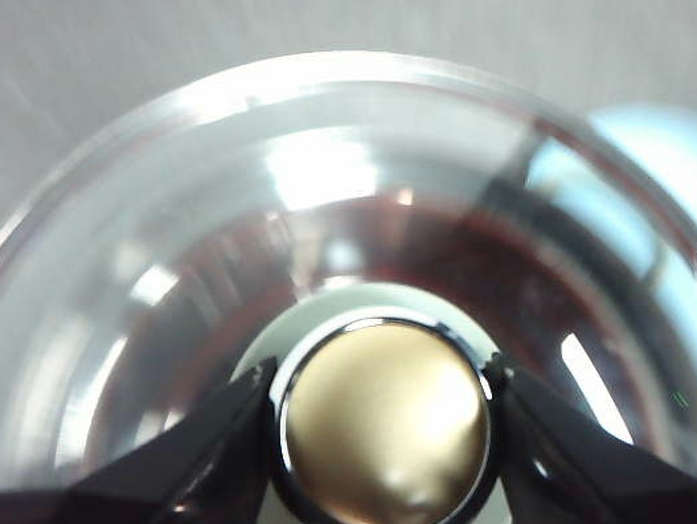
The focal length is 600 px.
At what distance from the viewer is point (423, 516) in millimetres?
99

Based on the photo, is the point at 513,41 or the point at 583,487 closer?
the point at 583,487

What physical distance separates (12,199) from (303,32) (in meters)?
0.245

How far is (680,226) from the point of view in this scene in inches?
7.97

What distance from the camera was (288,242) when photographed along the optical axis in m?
0.222

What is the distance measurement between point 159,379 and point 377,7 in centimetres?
39.3

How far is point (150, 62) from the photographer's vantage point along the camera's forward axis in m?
0.466

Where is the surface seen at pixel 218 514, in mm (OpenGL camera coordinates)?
(-19, -38, -92)

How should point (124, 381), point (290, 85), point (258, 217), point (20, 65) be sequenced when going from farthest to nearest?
point (20, 65)
point (290, 85)
point (258, 217)
point (124, 381)

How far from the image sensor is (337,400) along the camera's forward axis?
10.7 centimetres

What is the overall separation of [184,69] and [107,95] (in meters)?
0.059

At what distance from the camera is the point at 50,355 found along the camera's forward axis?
0.703 feet

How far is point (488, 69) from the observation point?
468mm

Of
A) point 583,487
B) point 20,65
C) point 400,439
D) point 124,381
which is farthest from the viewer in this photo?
point 20,65

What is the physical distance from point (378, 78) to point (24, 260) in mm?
154

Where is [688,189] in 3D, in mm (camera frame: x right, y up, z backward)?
(241, 51, -415)

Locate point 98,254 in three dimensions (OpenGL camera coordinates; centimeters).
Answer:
(-9.0, 0.3, -22.5)

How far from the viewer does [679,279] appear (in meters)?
0.193

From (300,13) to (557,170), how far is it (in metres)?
0.342

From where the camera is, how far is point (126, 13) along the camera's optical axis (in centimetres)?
48.7

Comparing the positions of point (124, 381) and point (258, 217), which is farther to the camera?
point (258, 217)

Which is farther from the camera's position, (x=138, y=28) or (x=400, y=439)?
(x=138, y=28)

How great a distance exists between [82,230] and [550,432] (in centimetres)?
19.2
